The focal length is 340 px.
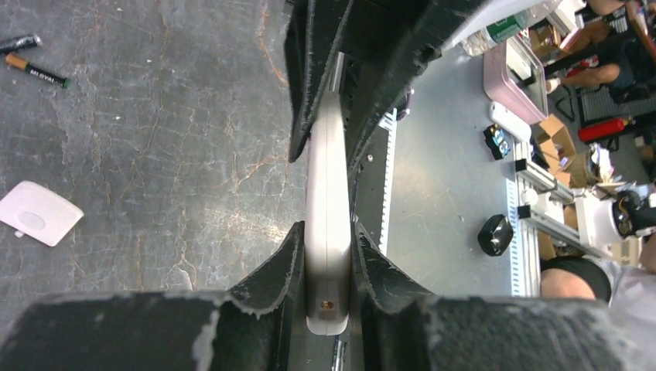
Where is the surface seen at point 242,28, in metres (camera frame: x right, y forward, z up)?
(-0.115, 0.420, 0.199)

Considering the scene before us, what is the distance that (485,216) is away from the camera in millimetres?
649

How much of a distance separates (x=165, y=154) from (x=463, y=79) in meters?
0.622

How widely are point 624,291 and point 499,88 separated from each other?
1.899 ft

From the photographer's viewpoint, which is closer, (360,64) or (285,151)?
(360,64)

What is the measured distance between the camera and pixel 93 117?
305mm

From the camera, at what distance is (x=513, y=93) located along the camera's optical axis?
2.412ft

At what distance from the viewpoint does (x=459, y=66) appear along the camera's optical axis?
71.8 centimetres

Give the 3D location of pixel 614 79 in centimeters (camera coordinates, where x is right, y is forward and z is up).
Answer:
(237.7, 279.6, 90.8)

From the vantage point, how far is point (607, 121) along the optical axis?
128.92 inches

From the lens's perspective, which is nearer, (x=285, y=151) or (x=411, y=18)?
(x=411, y=18)

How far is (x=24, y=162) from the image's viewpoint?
0.884 feet

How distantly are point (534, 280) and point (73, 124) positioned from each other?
822 millimetres

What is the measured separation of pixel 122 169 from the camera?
309mm

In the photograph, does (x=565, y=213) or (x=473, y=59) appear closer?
(x=473, y=59)

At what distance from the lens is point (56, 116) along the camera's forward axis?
0.288 meters

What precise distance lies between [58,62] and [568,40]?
367.5 cm
